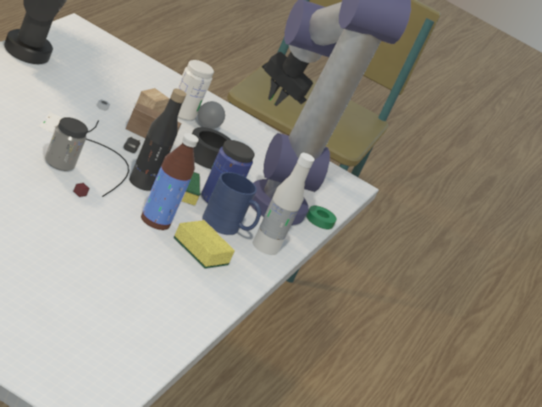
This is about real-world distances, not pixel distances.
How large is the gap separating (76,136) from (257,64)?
9.668 ft

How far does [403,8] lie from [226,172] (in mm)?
507

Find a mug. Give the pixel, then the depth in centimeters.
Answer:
(231, 204), 324.5 centimeters

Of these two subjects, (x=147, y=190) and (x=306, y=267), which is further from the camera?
(x=306, y=267)

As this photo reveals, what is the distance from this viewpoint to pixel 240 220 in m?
3.280

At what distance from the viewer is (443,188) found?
5790mm

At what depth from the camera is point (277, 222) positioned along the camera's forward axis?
3.245 m

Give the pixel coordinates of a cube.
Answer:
(81, 189)

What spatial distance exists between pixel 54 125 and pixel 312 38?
601mm

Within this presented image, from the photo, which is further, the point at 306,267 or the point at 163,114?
the point at 306,267

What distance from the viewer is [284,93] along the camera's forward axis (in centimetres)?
363.2

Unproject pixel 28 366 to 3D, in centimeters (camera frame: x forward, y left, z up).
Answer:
(262.3, 41.1, -27.6)

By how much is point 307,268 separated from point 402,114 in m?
1.561

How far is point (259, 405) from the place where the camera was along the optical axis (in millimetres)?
4113

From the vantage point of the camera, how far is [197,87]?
3632 mm

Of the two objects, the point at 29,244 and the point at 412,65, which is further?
the point at 412,65

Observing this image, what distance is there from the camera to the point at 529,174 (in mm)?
6250

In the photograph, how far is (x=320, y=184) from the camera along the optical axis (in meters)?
3.400

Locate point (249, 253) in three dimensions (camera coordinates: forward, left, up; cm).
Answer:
(325.6, 4.5, -10.4)
